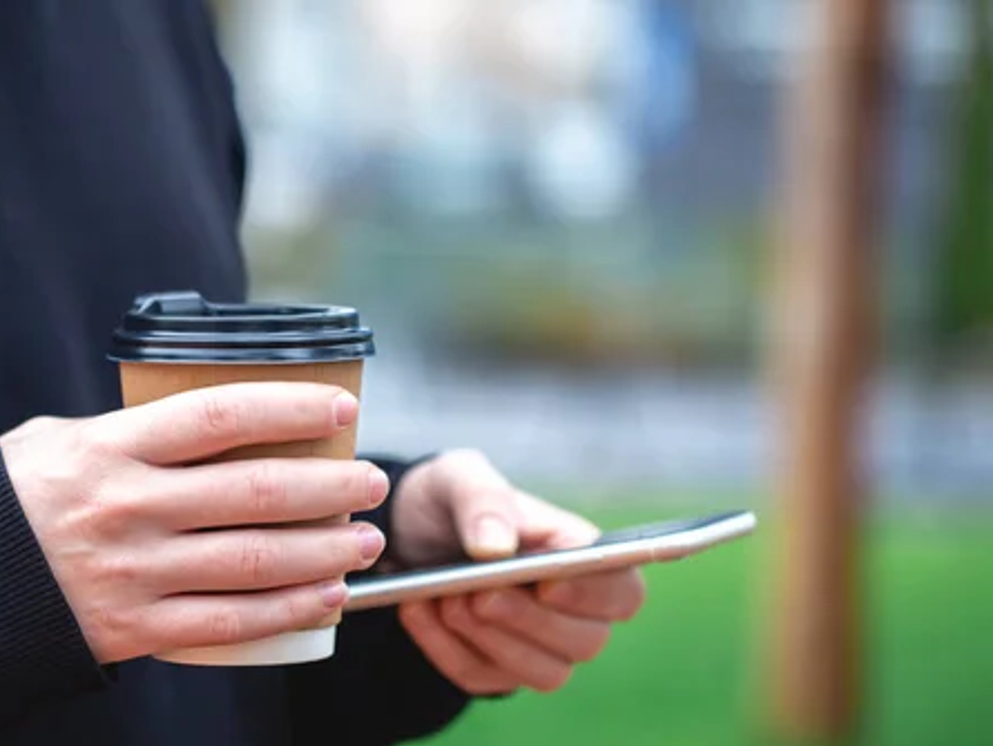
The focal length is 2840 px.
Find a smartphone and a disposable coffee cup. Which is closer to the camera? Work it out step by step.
Smartphone: at (554, 561), depth ≈ 104.9 cm
Disposable coffee cup: at (244, 356), depth ≈ 94.3 cm
Compare the depths: 94.3 < 104.9
Closer: disposable coffee cup
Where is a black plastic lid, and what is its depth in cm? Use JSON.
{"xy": [237, 331], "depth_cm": 95.1}
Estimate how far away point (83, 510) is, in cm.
93.2
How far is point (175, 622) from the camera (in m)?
0.934
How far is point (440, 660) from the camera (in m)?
1.224
